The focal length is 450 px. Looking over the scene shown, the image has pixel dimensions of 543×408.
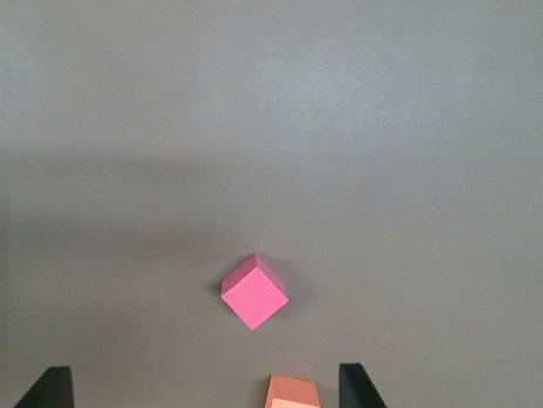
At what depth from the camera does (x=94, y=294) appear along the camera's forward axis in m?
0.601

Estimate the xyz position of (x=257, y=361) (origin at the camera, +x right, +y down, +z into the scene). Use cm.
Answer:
(-2.0, 22.0, 63.0)

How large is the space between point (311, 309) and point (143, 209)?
0.263 meters

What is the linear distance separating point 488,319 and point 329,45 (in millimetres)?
424

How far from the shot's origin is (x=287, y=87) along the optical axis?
56.6cm

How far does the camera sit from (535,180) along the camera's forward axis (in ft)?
1.976

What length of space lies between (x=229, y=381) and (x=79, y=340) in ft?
0.715

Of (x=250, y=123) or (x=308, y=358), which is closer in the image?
(x=250, y=123)

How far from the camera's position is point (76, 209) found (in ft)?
1.902

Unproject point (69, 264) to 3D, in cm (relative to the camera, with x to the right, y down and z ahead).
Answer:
(-27.4, 8.2, 59.2)

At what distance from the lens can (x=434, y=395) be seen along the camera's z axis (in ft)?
2.139

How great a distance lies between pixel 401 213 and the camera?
1.973ft

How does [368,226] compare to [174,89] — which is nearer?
[174,89]

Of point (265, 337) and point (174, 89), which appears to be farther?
point (265, 337)

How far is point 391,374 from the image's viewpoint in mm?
643

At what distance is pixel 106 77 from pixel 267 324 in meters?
0.387

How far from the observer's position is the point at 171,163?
22.65 inches

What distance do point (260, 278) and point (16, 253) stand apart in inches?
13.19

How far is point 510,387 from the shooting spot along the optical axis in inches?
25.78

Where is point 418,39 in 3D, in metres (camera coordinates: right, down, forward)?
(0.178, -0.201, 0.564)

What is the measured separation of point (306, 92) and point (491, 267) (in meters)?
0.337
